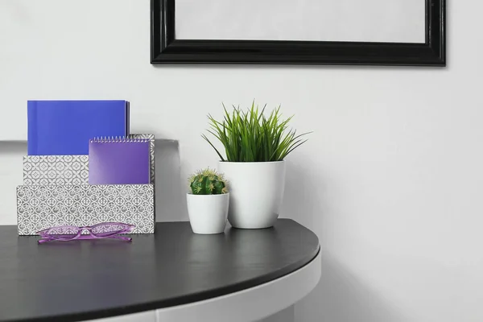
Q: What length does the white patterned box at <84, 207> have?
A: 0.20 m
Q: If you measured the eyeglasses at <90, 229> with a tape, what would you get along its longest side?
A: 0.14 m
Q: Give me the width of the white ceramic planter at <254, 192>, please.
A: 0.10 m
